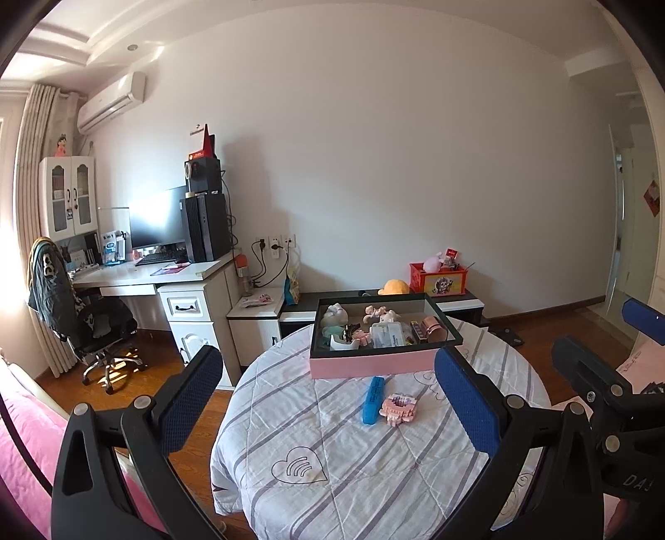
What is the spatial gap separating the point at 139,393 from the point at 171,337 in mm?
721

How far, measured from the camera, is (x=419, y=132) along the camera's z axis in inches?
55.33

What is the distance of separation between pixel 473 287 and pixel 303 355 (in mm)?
1631

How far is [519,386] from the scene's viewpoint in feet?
1.052

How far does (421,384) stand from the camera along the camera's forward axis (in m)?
0.391

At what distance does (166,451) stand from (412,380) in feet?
1.395

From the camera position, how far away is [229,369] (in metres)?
1.315

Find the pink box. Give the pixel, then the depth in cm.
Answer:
(374, 366), 42.6 cm

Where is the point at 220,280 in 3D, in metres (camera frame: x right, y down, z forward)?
(-0.579, 0.037, 1.312)

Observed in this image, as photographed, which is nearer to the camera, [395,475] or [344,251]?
[395,475]

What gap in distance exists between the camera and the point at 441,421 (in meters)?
0.303

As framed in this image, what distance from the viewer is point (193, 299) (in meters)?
1.144

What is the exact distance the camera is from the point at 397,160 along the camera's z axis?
4.803 ft

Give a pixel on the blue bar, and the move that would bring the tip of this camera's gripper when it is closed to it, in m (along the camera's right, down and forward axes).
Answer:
[373,399], offset (0.073, 0.161, 0.229)

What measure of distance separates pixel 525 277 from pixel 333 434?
2.120 m

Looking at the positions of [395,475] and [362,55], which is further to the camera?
[362,55]

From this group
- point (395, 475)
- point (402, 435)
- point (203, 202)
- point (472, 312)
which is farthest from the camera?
point (472, 312)

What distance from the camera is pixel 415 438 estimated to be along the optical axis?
28.4 cm

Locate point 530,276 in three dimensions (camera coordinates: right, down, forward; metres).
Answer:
(1.703, 0.026, 1.639)
